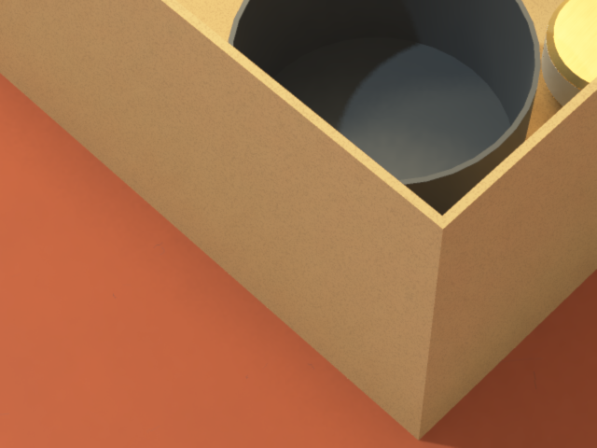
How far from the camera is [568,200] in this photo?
878 mm

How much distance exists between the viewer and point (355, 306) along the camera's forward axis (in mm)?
895

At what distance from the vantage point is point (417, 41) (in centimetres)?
107.9

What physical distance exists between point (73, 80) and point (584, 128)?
310 mm

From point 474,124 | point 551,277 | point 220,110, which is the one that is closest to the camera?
point 220,110

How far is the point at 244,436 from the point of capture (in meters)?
0.954

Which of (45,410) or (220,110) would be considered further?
(45,410)

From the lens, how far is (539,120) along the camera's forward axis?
41.51 inches

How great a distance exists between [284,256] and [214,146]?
71mm

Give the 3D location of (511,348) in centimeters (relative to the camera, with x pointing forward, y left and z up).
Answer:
(97.6, -11.7, -6.8)

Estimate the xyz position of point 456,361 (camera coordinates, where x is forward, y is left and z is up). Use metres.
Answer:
(0.910, -0.081, -0.070)

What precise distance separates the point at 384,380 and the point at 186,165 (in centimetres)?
15.5

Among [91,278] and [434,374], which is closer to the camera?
[434,374]

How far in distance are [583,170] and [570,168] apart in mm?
20

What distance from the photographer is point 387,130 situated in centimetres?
104.7

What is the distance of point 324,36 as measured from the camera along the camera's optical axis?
107.2cm

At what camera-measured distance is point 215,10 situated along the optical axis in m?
1.099

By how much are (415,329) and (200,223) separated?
0.587 feet

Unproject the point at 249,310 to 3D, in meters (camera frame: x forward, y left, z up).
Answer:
(0.994, 0.027, -0.048)

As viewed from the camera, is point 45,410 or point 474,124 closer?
point 45,410

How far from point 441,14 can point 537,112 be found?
0.082 m

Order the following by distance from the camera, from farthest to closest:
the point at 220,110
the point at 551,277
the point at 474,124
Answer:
the point at 474,124 > the point at 551,277 > the point at 220,110

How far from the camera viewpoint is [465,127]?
1.048 metres
